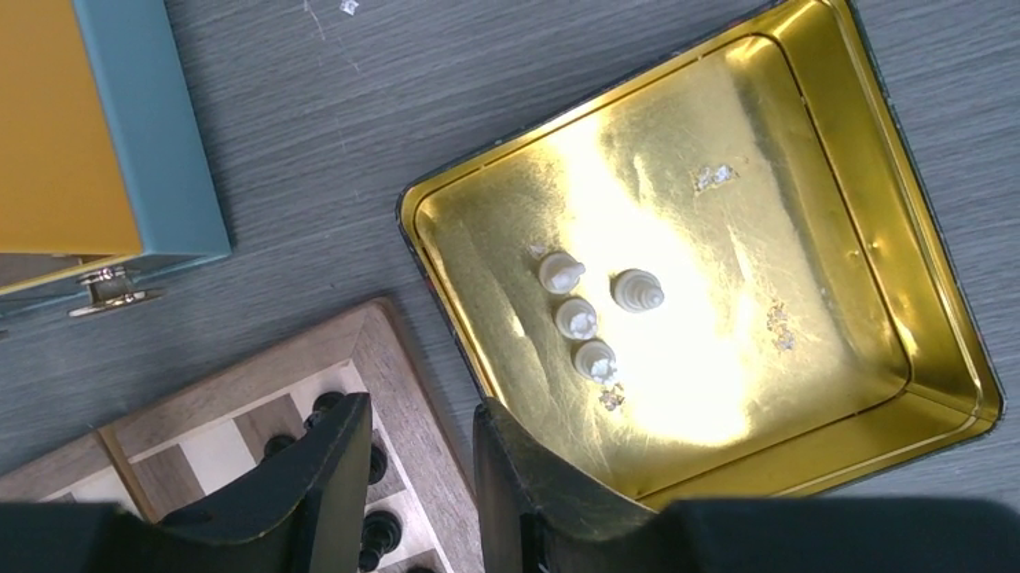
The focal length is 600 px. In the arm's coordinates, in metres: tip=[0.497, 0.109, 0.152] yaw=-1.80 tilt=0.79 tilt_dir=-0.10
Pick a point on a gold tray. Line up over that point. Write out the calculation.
Gold tray: at (807, 371)
Going straight down, the gripper lands at: (457, 351)
Error right in the picture ≈ 0.154 m
Error up in the picture ≈ -0.006 m
Picture right, in the arm's axes = (cos(yaw), sin(yaw)) = (cos(-1.80), sin(-1.80)) = (-0.227, -0.974)
Picture up, in the arm's axes = (-sin(yaw), cos(yaw)) = (0.974, -0.227)
Move = error right × picture right + error up × picture up = 0.154 × (-0.227, -0.974) + (-0.006) × (0.974, -0.227) = (-0.041, -0.149) m
Goal = tip + move = (0.497, 0.109) + (-0.041, -0.149) = (0.456, -0.040) m
Distance to move = √((-0.041)² + (-0.149)²) = 0.155 m
Lined up before the move (within 0.02 m)? 0.155 ≥ 0.02, so no
